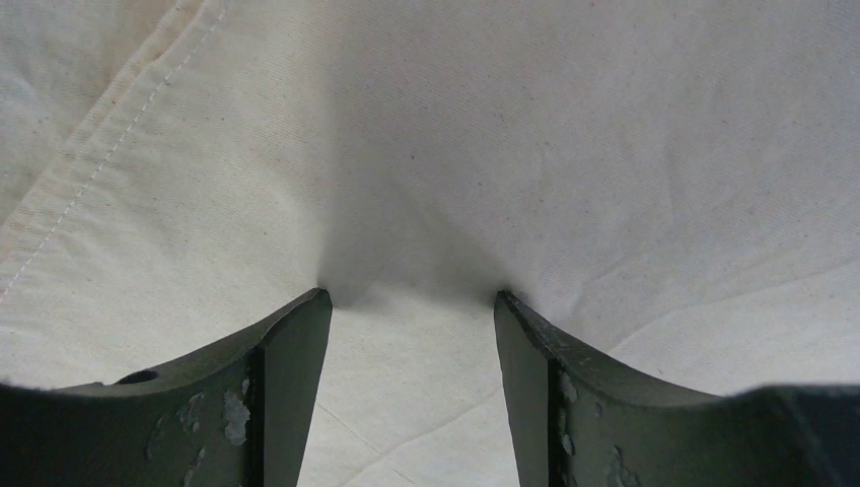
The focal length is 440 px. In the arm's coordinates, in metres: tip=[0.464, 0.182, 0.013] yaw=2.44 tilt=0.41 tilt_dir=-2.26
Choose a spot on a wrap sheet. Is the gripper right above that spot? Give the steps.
Wrap sheet: pixel (419, 154)
Where the gripper would land: (411, 296)
Gap right in the picture ≈ 0.003 m
Gap up in the picture ≈ 0.050 m
Picture right, in the arm's axes = (cos(yaw), sin(yaw)) = (cos(2.44), sin(2.44)) = (-0.764, 0.645)
Picture up, in the arm's axes = (-sin(yaw), cos(yaw)) = (-0.645, -0.764)
Move = gap right · picture right + gap up · picture up = 0.003 · (-0.764, 0.645) + 0.050 · (-0.645, -0.764) = (-0.035, -0.036) m
New position = tip + move = (0.464, 0.182) + (-0.035, -0.036) = (0.429, 0.146) m
Distance to move = √((-0.035)² + (-0.036)²) = 0.050 m
Lined up (within 0.02 m)? 0.050 ≥ 0.02, so no
